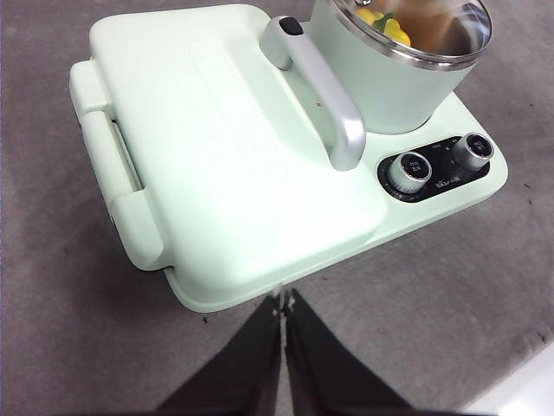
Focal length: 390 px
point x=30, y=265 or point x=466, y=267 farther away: Point x=466, y=267
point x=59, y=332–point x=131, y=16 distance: 25.6 cm
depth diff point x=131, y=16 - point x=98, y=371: 5.2 cm
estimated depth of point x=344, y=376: 7.4 cm
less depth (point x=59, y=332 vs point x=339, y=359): Point x=339, y=359
